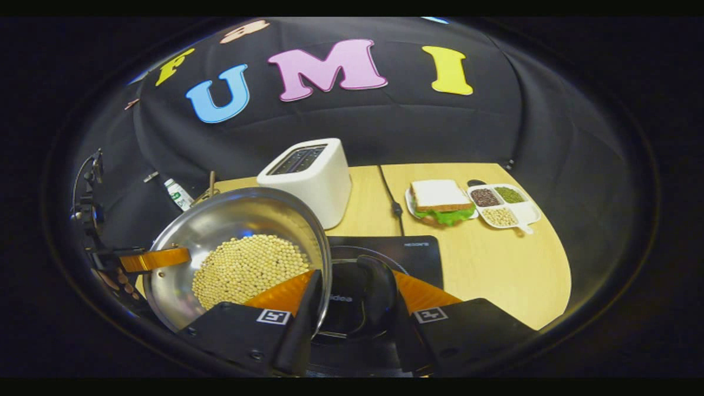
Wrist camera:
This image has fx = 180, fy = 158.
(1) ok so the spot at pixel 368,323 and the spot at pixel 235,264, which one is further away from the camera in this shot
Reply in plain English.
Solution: My answer is the spot at pixel 235,264.
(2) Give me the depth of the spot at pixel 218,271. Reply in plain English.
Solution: The camera is 16.6 cm from the spot at pixel 218,271.
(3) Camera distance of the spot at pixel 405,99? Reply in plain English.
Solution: Its depth is about 47.1 cm.
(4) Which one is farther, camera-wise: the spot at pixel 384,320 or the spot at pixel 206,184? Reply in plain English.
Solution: The spot at pixel 206,184.
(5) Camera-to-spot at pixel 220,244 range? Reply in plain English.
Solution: I'd say 20.5 cm.
